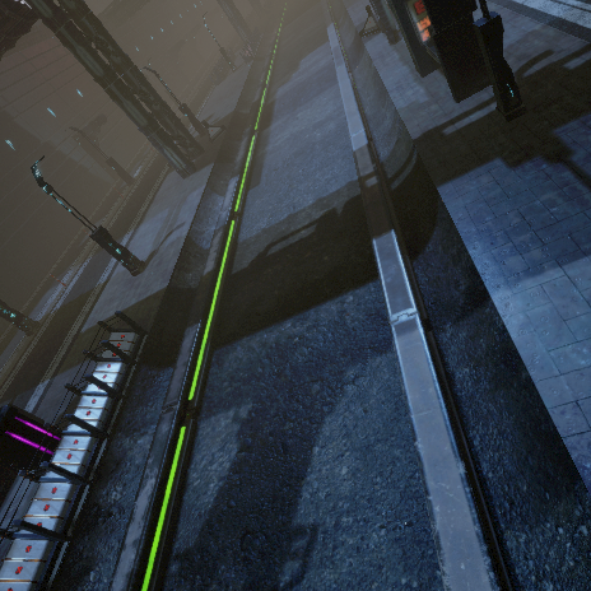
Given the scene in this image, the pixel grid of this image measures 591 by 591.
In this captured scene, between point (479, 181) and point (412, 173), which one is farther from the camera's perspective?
point (412, 173)

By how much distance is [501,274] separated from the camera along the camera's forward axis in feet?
24.2

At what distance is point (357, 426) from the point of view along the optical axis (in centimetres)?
839

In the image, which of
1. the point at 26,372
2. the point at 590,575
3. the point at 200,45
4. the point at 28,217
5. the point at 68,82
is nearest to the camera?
the point at 590,575

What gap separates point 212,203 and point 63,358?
377 inches

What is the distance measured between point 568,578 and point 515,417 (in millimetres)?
2045

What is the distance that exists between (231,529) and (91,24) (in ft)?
80.9

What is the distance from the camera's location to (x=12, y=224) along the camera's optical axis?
1071 inches

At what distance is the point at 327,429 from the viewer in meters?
8.73

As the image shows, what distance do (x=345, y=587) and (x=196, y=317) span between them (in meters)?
8.76

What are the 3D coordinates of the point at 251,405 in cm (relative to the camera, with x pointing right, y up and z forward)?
(-110, -276, 1048)

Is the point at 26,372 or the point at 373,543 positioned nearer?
the point at 373,543

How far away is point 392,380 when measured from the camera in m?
8.59

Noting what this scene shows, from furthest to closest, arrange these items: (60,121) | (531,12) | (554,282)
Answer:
(60,121), (531,12), (554,282)

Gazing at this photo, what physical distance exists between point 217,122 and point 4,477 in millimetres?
25474

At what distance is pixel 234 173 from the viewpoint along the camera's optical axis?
2092cm

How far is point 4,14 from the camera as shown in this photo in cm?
1846

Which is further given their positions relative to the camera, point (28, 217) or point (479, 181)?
point (28, 217)

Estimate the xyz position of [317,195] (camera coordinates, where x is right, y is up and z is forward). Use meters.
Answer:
(0.90, 3.97, 15.84)

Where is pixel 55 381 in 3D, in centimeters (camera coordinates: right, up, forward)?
(-893, -316, 1553)

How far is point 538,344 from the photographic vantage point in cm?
621

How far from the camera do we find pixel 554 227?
7366mm

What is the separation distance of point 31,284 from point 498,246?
1129 inches
